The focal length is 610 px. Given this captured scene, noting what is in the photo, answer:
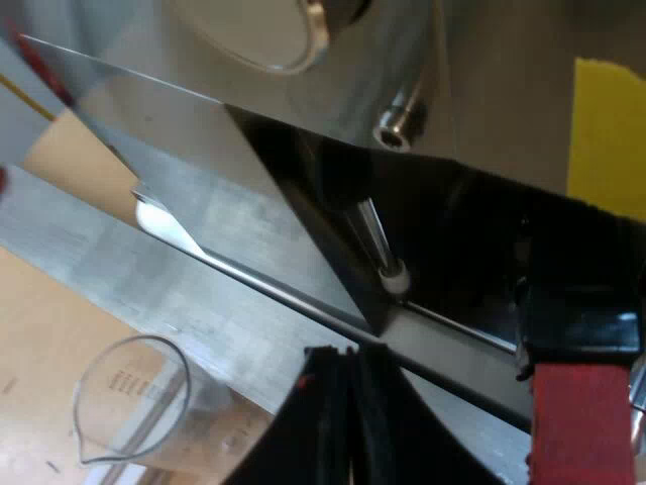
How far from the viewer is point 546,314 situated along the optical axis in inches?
5.62

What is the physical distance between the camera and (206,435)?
0.274m

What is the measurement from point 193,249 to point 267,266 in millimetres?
68

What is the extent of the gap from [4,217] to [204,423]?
231 mm

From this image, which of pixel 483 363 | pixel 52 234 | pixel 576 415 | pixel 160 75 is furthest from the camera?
pixel 52 234

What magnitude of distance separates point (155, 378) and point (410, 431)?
207mm

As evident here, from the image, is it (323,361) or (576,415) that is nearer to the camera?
(323,361)

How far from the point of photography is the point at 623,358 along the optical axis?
13.5 centimetres

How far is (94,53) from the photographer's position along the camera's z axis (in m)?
0.188

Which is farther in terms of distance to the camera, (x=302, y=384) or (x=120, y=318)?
(x=120, y=318)

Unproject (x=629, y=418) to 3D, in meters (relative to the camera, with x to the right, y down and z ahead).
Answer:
(0.063, 0.034, 0.131)

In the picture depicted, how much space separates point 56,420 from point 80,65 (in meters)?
0.261

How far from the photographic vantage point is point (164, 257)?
35.6cm

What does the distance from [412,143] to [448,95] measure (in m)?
0.018

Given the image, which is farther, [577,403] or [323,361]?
[577,403]

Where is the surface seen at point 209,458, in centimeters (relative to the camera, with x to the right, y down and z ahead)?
(-5.7, 9.5, 29.1)

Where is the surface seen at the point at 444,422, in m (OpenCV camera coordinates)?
(0.051, 0.074, 0.277)

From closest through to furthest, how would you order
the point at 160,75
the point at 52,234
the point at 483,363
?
the point at 160,75
the point at 483,363
the point at 52,234

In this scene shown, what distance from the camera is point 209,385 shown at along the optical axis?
0.274m

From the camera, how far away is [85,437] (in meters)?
0.250

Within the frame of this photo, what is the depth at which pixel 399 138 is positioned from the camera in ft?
0.428

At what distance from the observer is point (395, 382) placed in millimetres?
98

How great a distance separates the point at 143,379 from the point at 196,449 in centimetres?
3.9
